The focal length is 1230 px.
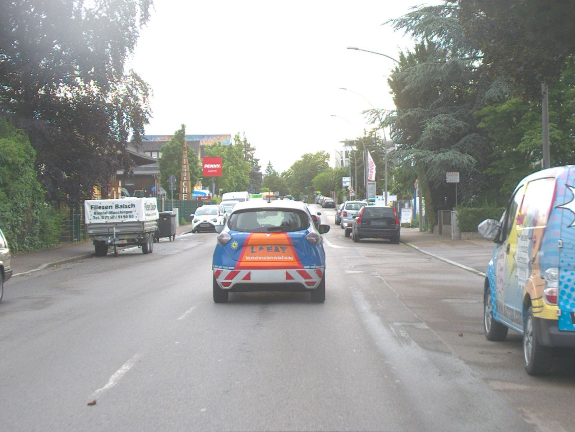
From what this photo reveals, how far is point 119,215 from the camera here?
38500 millimetres

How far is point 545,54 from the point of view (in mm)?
21029

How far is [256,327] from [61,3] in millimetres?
32036

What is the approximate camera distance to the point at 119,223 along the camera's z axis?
3856cm

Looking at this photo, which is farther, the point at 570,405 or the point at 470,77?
the point at 470,77

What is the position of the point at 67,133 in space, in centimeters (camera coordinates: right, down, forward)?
(-856, -320, 4785)

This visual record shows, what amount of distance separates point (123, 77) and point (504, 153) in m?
16.5

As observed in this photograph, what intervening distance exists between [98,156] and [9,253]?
2497 cm

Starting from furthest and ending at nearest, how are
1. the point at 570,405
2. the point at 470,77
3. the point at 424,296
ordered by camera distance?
the point at 470,77 → the point at 424,296 → the point at 570,405

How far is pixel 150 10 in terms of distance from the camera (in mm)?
47153

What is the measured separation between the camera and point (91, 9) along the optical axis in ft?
151

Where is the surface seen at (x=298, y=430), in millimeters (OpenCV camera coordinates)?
(75, 1400, 8101)

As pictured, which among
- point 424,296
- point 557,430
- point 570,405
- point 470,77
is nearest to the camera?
point 557,430

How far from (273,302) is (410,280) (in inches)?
224

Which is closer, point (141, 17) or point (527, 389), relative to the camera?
point (527, 389)

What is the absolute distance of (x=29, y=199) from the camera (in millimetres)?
37399

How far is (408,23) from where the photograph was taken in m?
50.1

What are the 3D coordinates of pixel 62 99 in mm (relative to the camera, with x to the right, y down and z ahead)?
(-8159, -4167, 44668)

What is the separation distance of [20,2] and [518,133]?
64.0 feet

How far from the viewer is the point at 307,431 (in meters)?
8.07

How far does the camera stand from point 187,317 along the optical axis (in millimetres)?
15939

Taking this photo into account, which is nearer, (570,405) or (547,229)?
(570,405)

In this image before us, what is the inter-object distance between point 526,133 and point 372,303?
30.1 m
